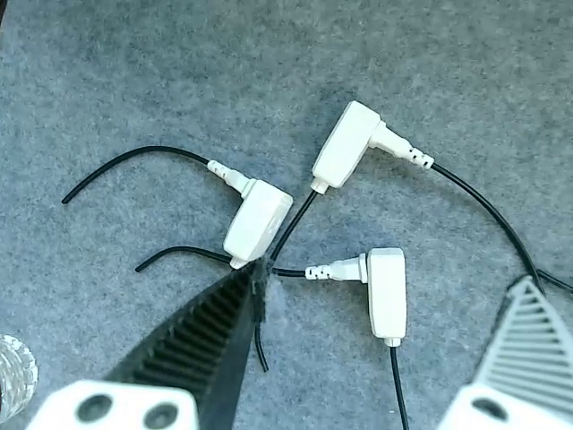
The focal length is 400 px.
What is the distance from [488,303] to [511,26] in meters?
0.17

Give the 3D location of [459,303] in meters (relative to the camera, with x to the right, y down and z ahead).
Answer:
(0.107, 0.054, 0.250)

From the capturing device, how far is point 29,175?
307 millimetres

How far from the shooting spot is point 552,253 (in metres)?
0.24

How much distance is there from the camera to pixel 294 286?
27.0 centimetres

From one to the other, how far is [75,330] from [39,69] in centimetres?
19.6

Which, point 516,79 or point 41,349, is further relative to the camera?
point 41,349

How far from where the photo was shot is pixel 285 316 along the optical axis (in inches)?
10.68

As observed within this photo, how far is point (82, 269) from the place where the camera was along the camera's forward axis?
0.985ft

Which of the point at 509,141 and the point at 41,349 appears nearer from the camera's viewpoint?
the point at 509,141

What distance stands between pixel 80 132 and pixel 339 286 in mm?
217

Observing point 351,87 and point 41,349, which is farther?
point 41,349

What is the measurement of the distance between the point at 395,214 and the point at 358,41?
112mm

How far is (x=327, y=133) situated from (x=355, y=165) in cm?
2.9

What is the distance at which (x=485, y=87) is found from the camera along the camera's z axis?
24.5 cm

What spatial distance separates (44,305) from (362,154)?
0.851 feet

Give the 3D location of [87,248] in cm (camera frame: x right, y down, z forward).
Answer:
(-14.7, 2.4, 29.9)

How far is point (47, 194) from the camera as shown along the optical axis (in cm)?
30.4

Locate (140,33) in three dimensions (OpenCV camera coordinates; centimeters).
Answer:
(-10.3, -12.8, 28.6)

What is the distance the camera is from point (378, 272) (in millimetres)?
230

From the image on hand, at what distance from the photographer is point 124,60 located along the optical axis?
289mm
